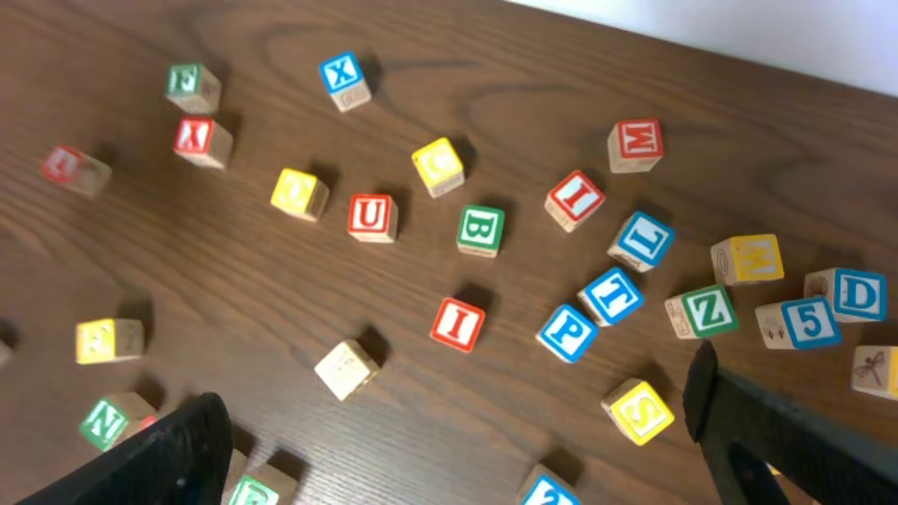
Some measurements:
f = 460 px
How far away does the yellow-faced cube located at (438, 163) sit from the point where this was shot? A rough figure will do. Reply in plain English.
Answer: I'd estimate 13 in.
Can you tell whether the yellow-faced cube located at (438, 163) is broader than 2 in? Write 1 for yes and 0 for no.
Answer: 0
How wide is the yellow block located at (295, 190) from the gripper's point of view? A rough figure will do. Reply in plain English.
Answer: Probably around 1 in.
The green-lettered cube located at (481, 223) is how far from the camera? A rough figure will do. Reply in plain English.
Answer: The green-lettered cube located at (481, 223) sits about 13 in away.
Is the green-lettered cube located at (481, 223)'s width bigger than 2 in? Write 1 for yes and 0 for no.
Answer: 0
